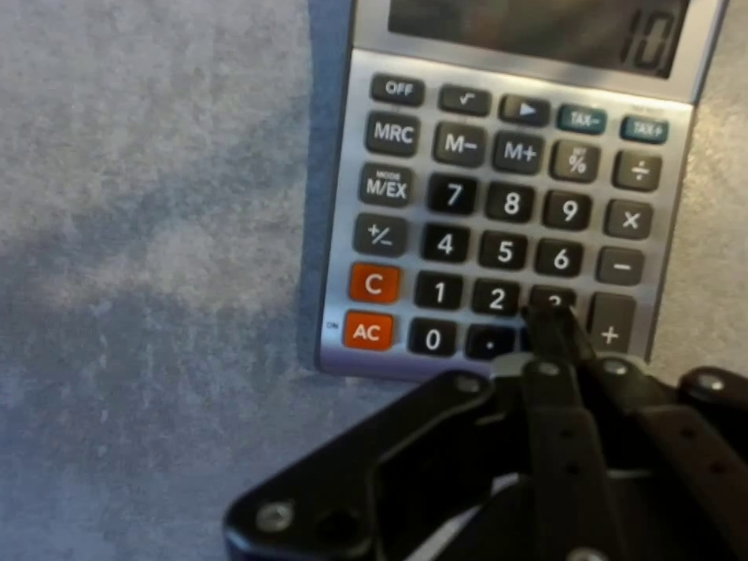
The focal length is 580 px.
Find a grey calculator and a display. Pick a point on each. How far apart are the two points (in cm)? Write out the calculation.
Grey calculator: at (490, 230), depth ≈ 16.9 cm
Display: at (533, 27), depth ≈ 16.2 cm
Difference across the image ≈ 5.8 cm
Depth difference = 16.9 - 16.2 = 0.7 cm
Straight-line distance = sqrt(difference across the image^2 + depth difference^2) = sqrt(5.8^2 + 0.7^2) = 5.8 cm
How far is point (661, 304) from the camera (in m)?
0.193
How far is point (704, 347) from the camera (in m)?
0.196
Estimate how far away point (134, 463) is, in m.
0.176
